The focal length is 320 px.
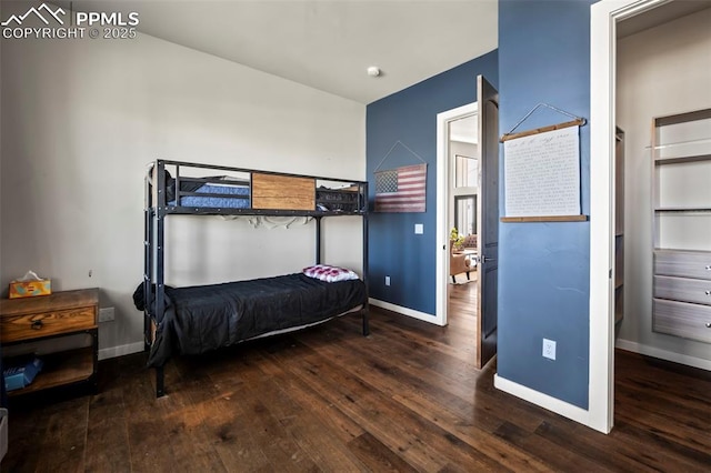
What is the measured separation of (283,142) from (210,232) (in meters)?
1.31

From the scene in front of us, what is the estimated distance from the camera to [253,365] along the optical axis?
2.60 m

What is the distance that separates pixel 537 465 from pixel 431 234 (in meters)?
2.44

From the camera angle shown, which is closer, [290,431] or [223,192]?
[290,431]

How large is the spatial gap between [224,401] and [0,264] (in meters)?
1.89

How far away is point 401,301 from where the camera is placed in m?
4.04

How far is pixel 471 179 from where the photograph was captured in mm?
7492

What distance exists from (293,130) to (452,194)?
3836 mm

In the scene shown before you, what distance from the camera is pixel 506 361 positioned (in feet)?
7.16

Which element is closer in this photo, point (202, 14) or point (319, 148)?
point (202, 14)

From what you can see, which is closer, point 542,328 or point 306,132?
point 542,328

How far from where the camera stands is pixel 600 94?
1.72m

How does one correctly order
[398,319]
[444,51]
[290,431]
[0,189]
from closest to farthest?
[290,431]
[0,189]
[444,51]
[398,319]

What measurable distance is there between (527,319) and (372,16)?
252cm

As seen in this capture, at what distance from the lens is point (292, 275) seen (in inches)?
138

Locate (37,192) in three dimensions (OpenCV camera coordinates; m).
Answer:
(-2.37, -0.33, 2.39)

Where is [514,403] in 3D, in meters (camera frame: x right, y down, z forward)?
(1.01, 1.06, 2.04)

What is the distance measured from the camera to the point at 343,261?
432 centimetres

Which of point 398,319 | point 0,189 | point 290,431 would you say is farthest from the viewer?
point 398,319

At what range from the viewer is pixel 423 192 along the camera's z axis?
3732mm

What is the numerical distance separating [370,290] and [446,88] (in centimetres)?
270

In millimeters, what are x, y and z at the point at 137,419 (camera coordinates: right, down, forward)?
(-1279, 1071, 1883)

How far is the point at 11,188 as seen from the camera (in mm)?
2305
